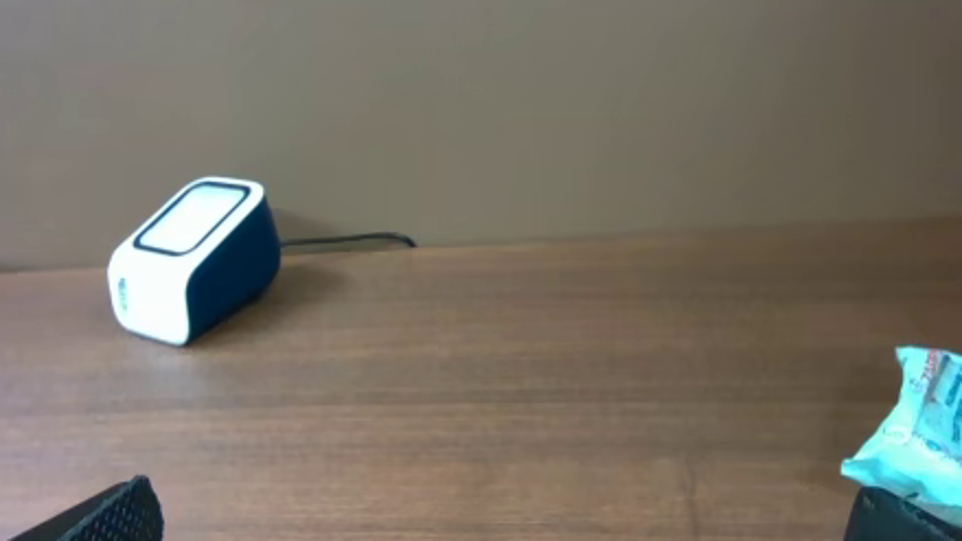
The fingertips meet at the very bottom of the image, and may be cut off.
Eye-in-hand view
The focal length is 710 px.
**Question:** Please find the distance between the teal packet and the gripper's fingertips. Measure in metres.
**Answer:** approx 0.309 metres

